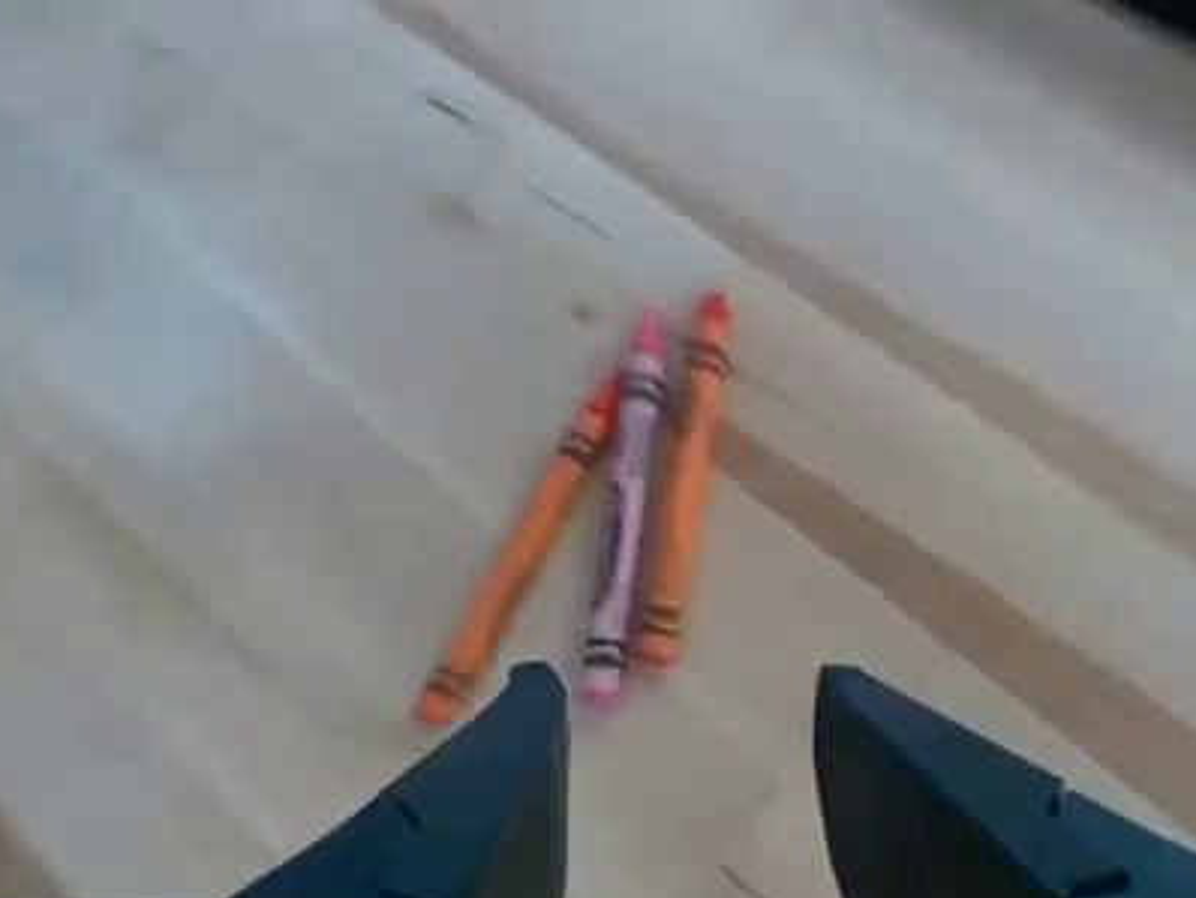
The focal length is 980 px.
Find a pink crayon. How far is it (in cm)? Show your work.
Pixel: (644, 385)
Endpoints: (600, 700), (653, 313)
Size in the image = √((653 − 600)² + (700 − 313)²) = 391 px
Physical size ≈ 9.1 cm
Distance = focal length × physical size ÷ size in the image = 980 × 9.1 ÷ 391 = 22.8 cm
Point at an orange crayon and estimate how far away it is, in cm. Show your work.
Pixel: (551, 500)
Endpoints: (428, 725), (617, 373)
Size in the image = √((617 − 428)² + (725 − 373)²) = 400 px
Physical size ≈ 9.3 cm
Distance = focal length × physical size ÷ size in the image = 980 × 9.3 ÷ 400 = 22.8 cm
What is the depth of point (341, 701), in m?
0.231
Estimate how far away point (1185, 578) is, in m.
0.198
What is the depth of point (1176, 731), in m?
0.193
